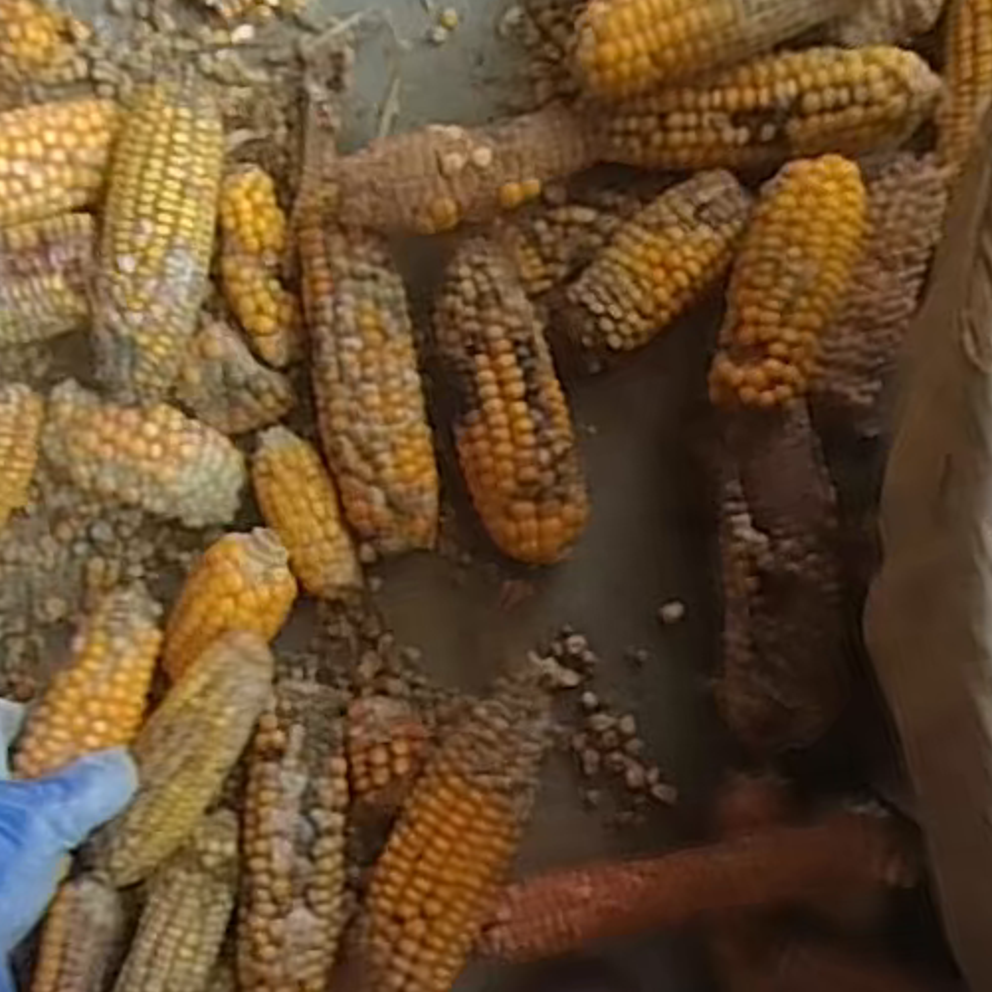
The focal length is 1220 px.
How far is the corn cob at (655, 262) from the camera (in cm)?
50.4
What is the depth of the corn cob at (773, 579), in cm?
49.8
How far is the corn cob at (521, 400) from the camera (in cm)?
50.6
